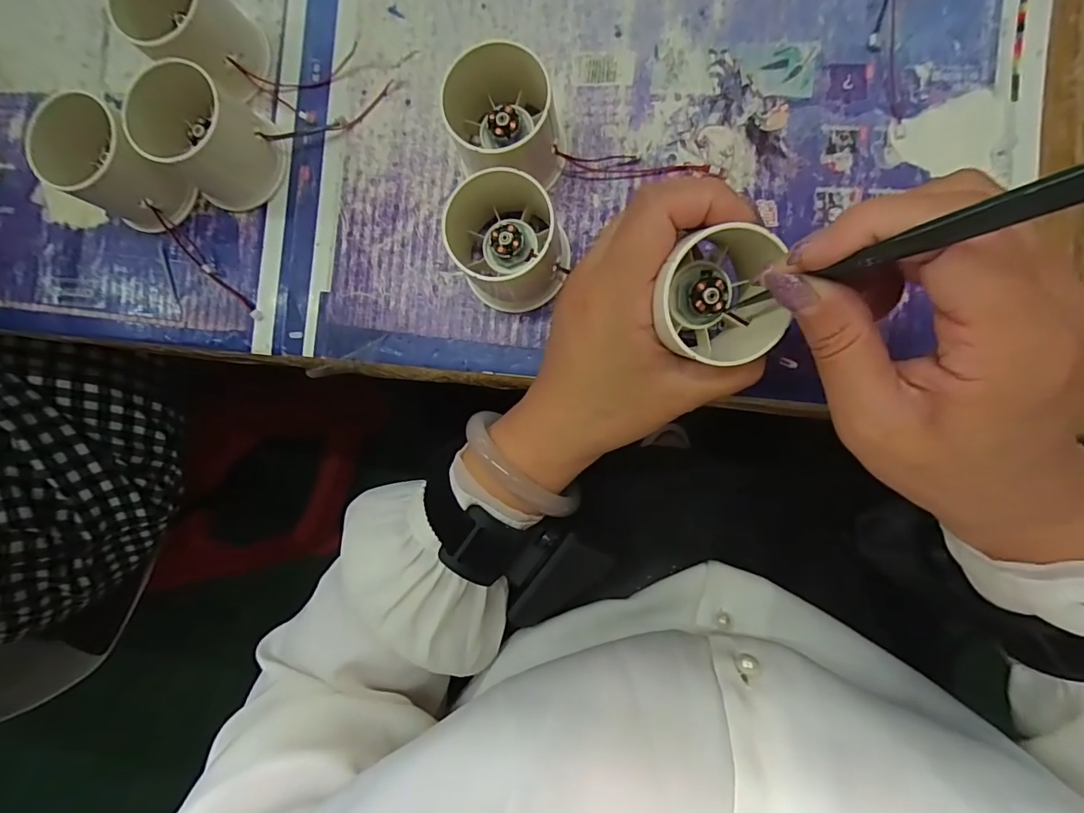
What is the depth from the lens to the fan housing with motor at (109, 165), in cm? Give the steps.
Edge pixels: (46, 98), (179, 224)
Physical size across the view ≈ 9.9 cm
Size in pixels = √((179 - 46)² + (224 - 98)²) = 183 px
Focal length ≈ 510 px
Depth = focal length · physical size / size in pixels = 510 · 9.9 / 183 = 27.6 cm
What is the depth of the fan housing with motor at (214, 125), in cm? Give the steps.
Edge pixels: (133, 81), (275, 193)
Physical size across the view ≈ 9.5 cm
Size in pixels = √((275 - 133)² + (193 - 81)²) = 181 px
Depth = focal length · physical size / size in pixels = 510 · 9.5 / 181 = 26.8 cm
